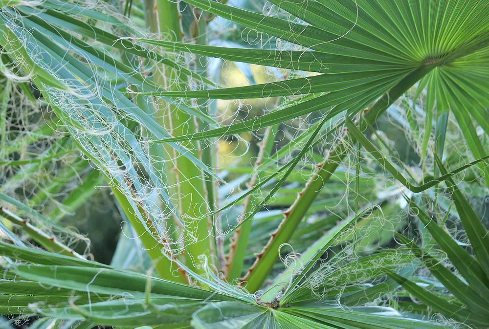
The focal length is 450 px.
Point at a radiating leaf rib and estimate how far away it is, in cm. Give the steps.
Pixel: (284, 57)
Opposite edges: (139, 40), (401, 67)
Span in the image = sqrt((401 - 139)^2 + (67 - 40)^2) = 263 px
Actual span: about 47.9 cm
Depth = focal length * actual span / span in the image = 450 * 47.9 / 263 = 82.0 cm
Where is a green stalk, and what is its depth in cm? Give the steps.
Pixel: (212, 147)
Opposite edges: (194, 8), (218, 266)
Span in the image = sqrt((218 - 194)^2 + (266 - 8)^2) = 259 px
Actual span: about 70.6 cm
Depth = focal length * actual span / span in the image = 450 * 70.6 / 259 = 122.7 cm
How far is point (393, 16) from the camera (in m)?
0.819
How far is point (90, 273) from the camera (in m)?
0.682
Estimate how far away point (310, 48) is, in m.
0.803
